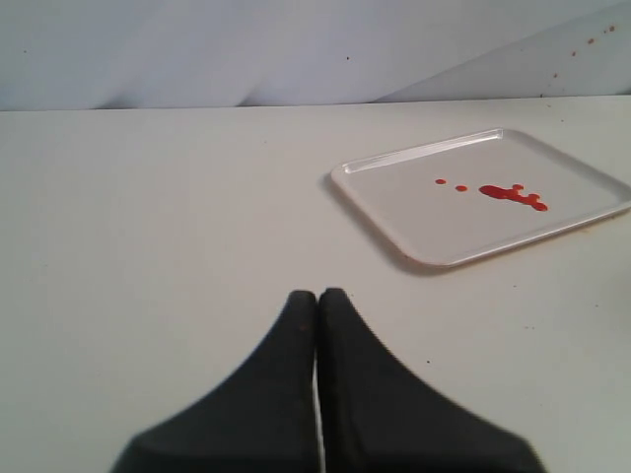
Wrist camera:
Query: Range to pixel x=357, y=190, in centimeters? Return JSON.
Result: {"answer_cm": 49.1}
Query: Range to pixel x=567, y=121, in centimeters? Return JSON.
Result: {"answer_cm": 63.7}
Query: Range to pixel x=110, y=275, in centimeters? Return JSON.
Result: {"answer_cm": 38.3}
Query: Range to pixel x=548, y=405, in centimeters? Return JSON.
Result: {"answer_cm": 28.4}
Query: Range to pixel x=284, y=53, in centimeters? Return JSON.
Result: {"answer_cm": 64.4}
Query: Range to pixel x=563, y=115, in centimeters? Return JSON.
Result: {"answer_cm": 65.3}
